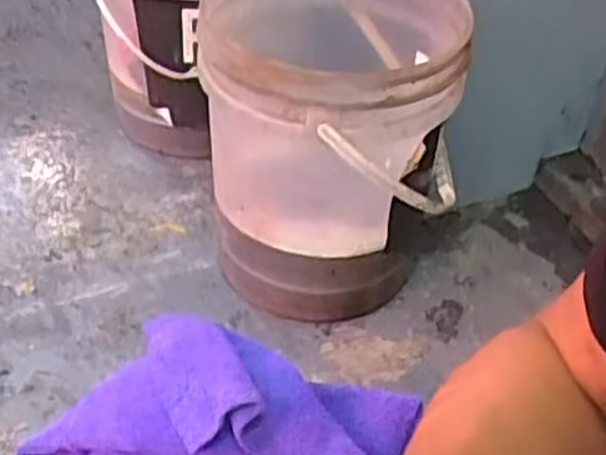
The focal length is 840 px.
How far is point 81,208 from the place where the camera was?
3.972 feet

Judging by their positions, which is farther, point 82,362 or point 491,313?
point 491,313

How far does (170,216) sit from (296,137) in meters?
0.382

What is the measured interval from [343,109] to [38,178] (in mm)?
600

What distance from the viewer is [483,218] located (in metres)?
1.279

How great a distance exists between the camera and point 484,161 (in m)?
1.268

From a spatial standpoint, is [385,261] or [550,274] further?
[550,274]

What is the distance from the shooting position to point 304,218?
38.64 inches

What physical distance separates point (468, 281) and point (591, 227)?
7.86 inches

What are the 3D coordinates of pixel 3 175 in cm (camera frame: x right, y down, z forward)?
(-43.8, -7.6, 124.6)

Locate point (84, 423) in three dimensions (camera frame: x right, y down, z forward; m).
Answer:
(-0.137, 0.123, 0.528)

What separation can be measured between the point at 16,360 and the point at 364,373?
0.410 m

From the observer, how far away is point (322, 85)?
0.813 meters

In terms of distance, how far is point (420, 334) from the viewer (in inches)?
42.32

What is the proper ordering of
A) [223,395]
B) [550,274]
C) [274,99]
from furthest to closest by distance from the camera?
[550,274] → [274,99] → [223,395]

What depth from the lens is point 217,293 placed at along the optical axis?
43.57 inches

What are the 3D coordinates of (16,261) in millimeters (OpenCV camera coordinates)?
(-374, 44, 1110)

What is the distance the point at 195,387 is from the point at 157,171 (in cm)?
82.1

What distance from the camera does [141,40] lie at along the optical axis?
1133mm

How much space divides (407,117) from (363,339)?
314 mm

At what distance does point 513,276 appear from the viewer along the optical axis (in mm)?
1172

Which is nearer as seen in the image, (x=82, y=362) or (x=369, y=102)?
(x=369, y=102)

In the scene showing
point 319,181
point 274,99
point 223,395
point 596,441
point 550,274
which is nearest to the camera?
point 596,441
